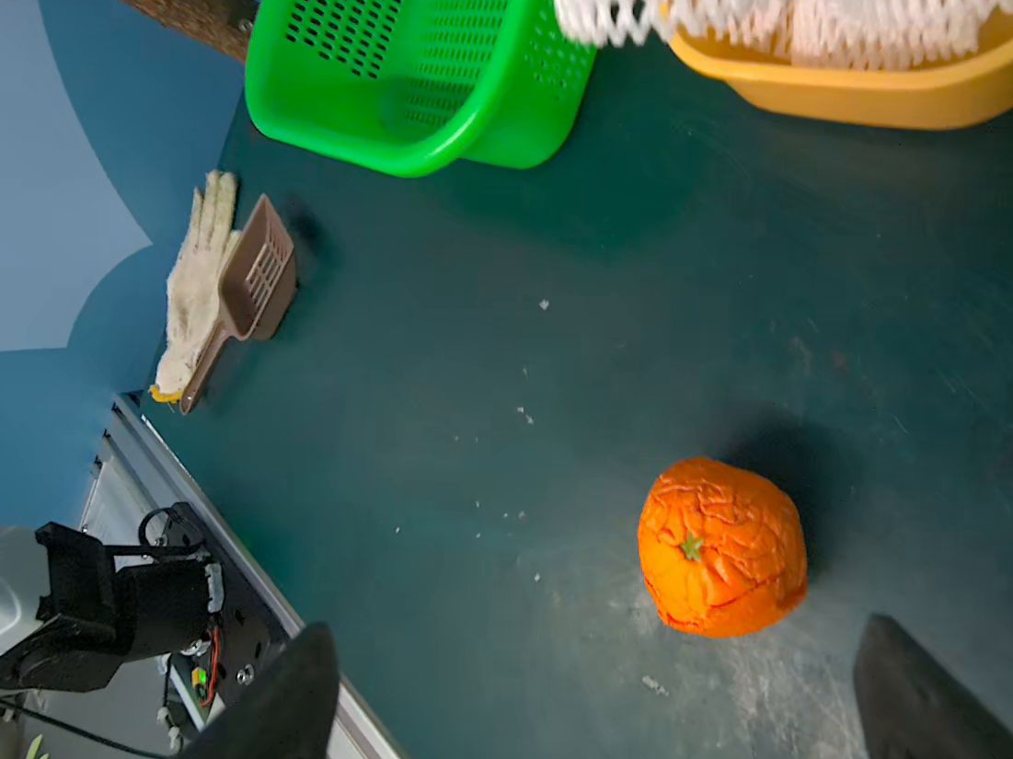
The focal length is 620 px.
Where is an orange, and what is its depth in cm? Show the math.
Location: (719, 529)
Edges: (641, 559), (800, 533)
Apparent size = √((800 - 641)² + (559 - 533)²) = 161 px
Actual size ≈ 5.9 cm
Distance = focal length · actual size / apparent size = 620 · 5.9 / 161 = 22.7 cm
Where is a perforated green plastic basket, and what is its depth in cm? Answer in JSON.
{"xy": [412, 65], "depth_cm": 47.4}
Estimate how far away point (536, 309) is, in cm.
37.4
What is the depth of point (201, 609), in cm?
48.9
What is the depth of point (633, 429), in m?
0.321
